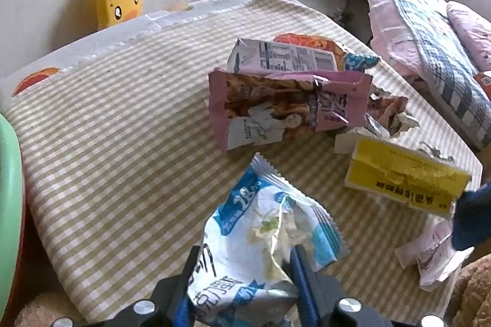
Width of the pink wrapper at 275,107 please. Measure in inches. Approx. 2.2 in
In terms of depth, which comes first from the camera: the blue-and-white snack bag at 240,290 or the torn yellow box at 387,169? The blue-and-white snack bag
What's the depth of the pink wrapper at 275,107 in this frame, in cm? Approx. 23.3 cm
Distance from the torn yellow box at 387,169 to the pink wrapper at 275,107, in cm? Approx. 11.4 cm
